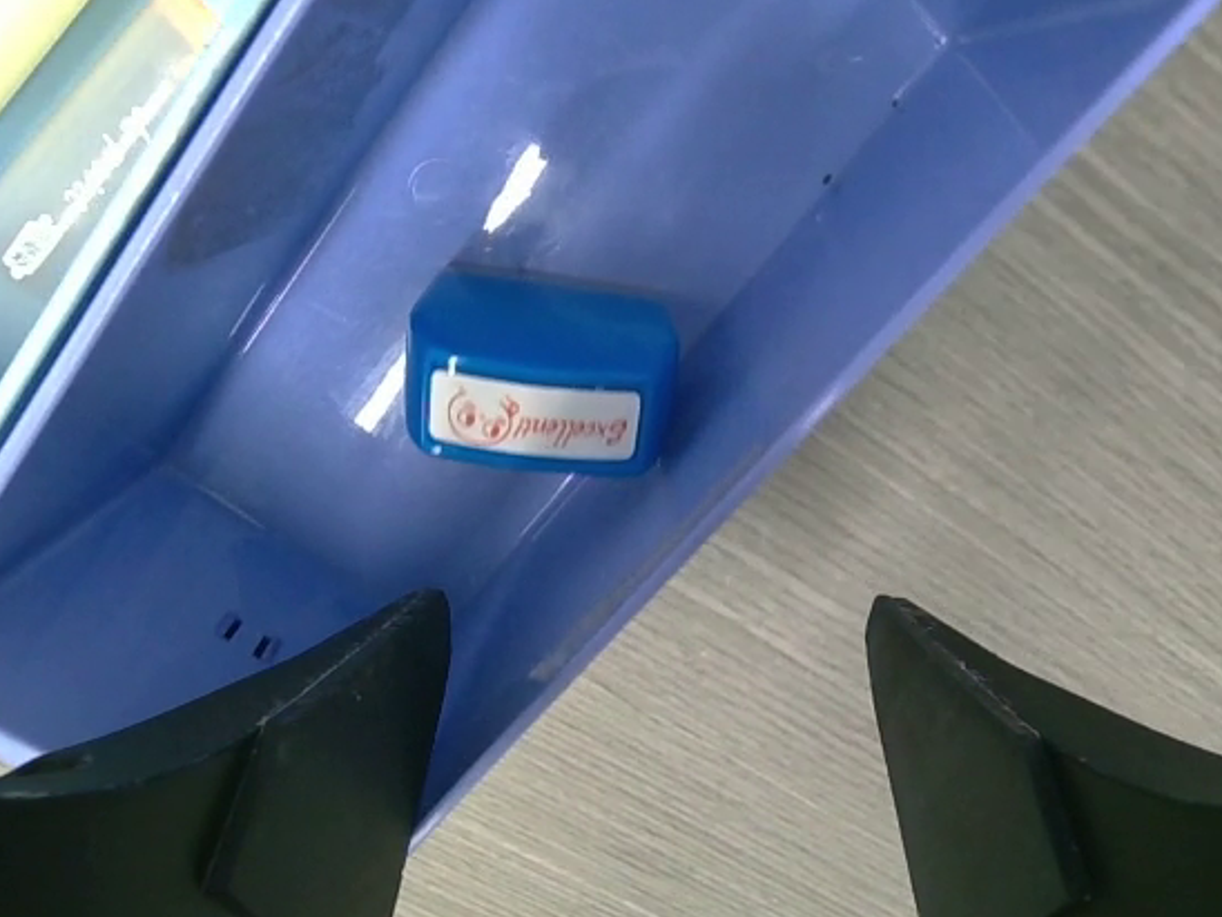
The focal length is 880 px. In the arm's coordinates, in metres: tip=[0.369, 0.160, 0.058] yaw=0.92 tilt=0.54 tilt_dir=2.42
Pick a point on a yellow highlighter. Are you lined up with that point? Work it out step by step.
Yellow highlighter: pixel (10, 16)
Spot straight below the gripper: (648, 527)
Offset right in the image ≈ -0.106 m
Offset up in the image ≈ 0.096 m
Image right, in the arm's axes = (cos(yaw), sin(yaw)) = (cos(0.92), sin(0.92)) = (0.606, 0.796)
Image up, in the arm's axes = (-sin(yaw), cos(yaw)) = (-0.796, 0.606)
Move = offset right × image right + offset up × image up = -0.106 × (0.606, 0.796) + 0.096 × (-0.796, 0.606) = (-0.141, -0.026) m
Target = tip + move = (0.369, 0.160) + (-0.141, -0.026) = (0.228, 0.134) m
Distance to move = √((-0.141)² + (-0.026)²) = 0.143 m
Lined up (within 0.02 m)? 0.143 ≥ 0.02, so no
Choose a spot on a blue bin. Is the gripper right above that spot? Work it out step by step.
Blue bin: pixel (779, 152)
Spot straight below the gripper: (648, 527)
Offset right in the image ≈ 0.024 m
Offset up in the image ≈ 0.076 m
Image right, in the arm's axes = (cos(yaw), sin(yaw)) = (cos(0.92), sin(0.92)) = (0.606, 0.796)
Image up, in the arm's axes = (-sin(yaw), cos(yaw)) = (-0.796, 0.606)
Move = offset right × image right + offset up × image up = 0.024 × (0.606, 0.796) + 0.076 × (-0.796, 0.606) = (-0.046, 0.065) m
Target = tip + move = (0.369, 0.160) + (-0.046, 0.065) = (0.323, 0.225) m
Distance to move = √((-0.046)² + 0.065²) = 0.080 m
Lined up (within 0.02 m)? 0.080 ≥ 0.02, so no
